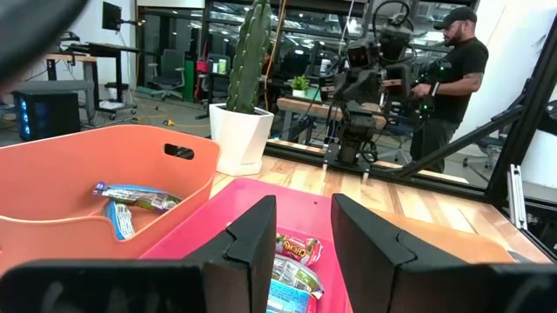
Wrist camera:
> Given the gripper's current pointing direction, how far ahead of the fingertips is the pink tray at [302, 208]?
Around 0.308 m.
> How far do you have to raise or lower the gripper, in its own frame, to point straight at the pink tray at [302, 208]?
Down: 0.177 m.
